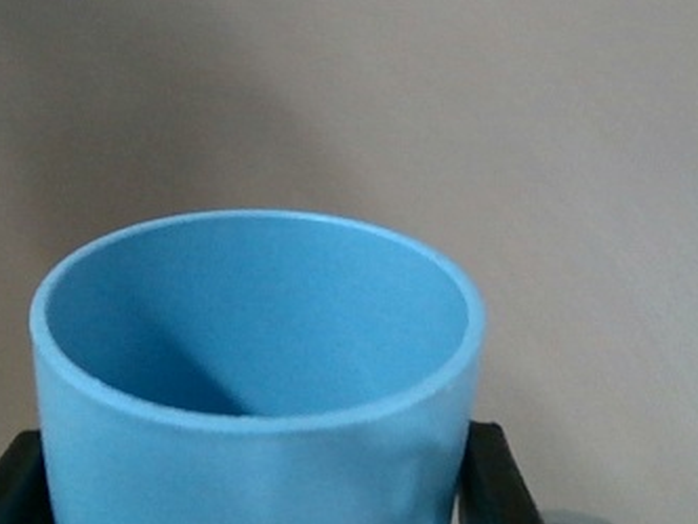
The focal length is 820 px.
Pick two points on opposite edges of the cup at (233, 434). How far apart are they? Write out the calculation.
Physical size ~ 6.7 cm
Endpoints: (43, 434), (465, 434)
Apparent size = 465 - 43 = 422 px
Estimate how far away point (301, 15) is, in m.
0.320
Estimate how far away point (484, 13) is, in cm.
31.0
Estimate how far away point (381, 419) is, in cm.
11.4
